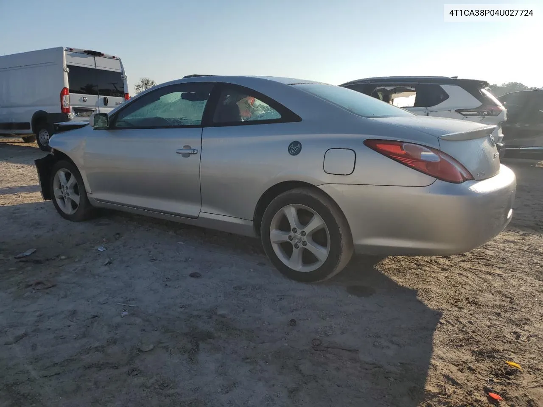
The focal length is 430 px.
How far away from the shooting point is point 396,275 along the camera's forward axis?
346 centimetres

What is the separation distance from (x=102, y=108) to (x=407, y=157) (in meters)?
10.1

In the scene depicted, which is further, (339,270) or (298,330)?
(339,270)

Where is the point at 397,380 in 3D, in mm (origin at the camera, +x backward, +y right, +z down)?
(-2148, 632, 890)

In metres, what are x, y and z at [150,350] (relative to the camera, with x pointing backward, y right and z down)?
(-2.36, -0.67, 0.81)

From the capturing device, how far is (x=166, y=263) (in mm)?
3639

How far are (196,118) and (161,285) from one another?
1.50 m

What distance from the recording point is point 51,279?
3.29m

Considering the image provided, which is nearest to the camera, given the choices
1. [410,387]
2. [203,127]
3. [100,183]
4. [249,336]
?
[410,387]

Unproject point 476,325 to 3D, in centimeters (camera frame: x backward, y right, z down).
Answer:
(-270, 129, 77)

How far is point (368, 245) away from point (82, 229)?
3.07 m

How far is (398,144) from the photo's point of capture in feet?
9.02

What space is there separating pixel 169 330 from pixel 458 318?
6.05 feet

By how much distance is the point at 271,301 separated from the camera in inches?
117

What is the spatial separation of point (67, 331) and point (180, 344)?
707mm

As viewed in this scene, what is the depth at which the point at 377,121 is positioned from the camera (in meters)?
2.98

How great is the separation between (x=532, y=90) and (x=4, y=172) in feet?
38.6

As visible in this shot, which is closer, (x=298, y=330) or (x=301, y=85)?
(x=298, y=330)

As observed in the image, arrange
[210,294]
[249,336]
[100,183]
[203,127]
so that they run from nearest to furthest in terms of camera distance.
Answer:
[249,336]
[210,294]
[203,127]
[100,183]

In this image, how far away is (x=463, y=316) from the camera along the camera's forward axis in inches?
111

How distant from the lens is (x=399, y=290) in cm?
320

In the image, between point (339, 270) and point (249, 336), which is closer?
point (249, 336)

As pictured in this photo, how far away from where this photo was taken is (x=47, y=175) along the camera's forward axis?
5.00 meters
